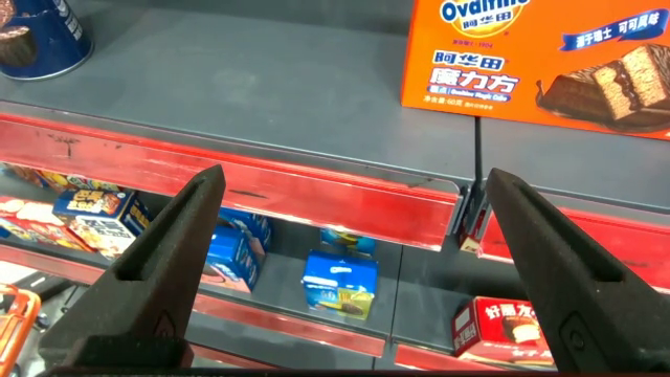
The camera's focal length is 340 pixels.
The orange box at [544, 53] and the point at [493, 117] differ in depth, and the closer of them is the orange box at [544, 53].
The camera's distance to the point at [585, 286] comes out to 7.6 cm.
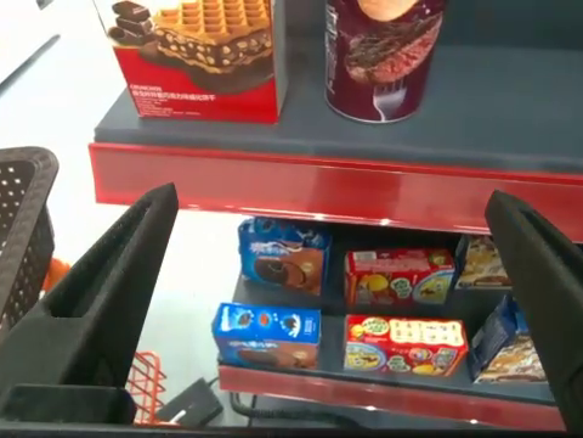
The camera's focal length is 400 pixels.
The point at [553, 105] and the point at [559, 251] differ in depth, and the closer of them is the point at [559, 251].
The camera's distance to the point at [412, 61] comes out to 21.8 cm.
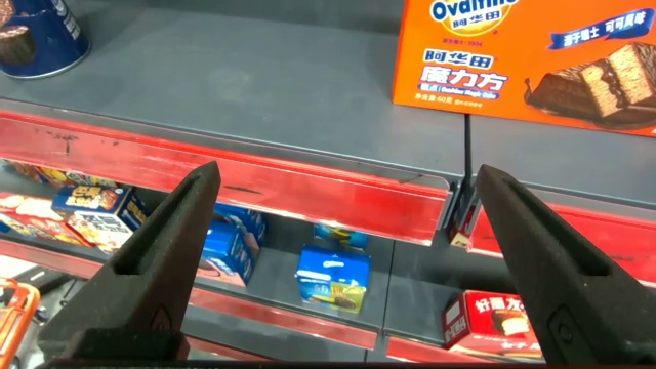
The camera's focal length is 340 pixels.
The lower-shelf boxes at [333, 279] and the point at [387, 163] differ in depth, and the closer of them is the point at [387, 163].
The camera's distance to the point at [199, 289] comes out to 59.9 cm.
